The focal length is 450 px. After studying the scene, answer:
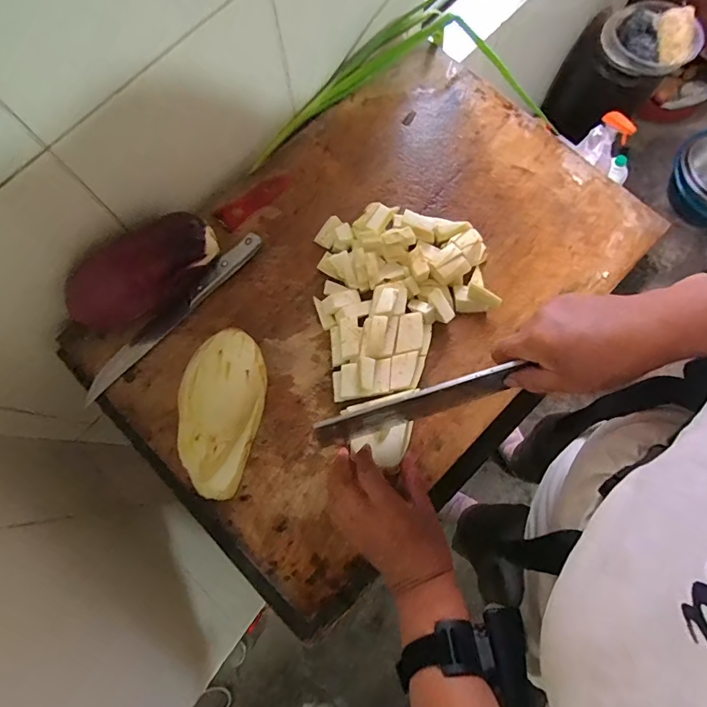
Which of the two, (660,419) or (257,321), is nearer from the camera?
(660,419)

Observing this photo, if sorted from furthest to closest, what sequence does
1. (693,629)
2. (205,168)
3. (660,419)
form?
(205,168), (660,419), (693,629)

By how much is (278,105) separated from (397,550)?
1.643 feet

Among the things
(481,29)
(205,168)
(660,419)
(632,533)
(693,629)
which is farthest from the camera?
(481,29)

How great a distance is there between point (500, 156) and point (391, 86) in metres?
0.16

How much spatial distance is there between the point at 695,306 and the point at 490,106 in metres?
0.39

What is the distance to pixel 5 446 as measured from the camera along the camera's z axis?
53.4 cm

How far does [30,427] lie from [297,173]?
1.540ft

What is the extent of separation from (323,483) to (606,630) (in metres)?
0.28

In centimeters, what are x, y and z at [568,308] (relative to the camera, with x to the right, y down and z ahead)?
(15.8, -3.3, 32.9)

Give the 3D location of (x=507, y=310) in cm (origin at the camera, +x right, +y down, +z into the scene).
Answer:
(17.0, -4.8, 49.3)

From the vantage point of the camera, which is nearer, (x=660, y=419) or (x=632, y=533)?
(x=632, y=533)

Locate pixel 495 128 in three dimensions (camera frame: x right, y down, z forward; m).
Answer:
(0.173, -0.276, 0.548)

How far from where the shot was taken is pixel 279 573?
430 millimetres

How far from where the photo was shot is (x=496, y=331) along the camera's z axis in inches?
19.40

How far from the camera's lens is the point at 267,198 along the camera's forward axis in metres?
0.53

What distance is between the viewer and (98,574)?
0.49 metres

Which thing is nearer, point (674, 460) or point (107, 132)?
point (674, 460)

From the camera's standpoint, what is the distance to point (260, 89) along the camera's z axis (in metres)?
0.50

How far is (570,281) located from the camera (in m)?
0.50

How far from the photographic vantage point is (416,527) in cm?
38.1

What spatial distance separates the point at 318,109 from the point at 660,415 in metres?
0.50

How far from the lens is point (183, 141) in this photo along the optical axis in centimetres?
50.0
